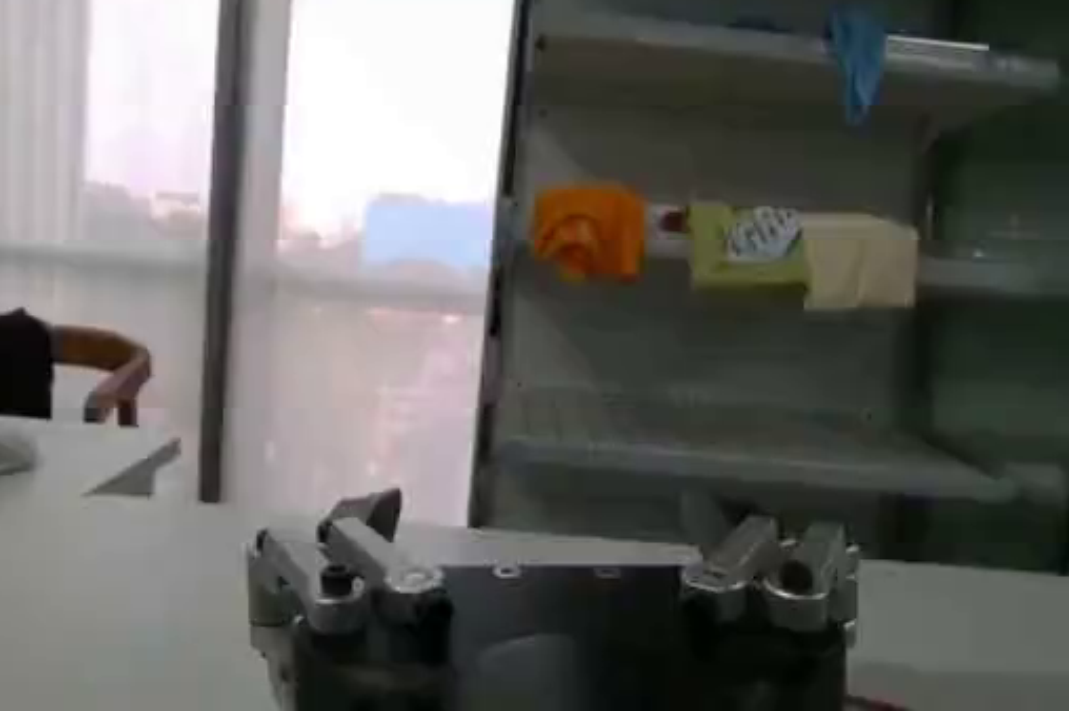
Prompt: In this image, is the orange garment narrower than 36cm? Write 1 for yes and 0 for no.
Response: 1

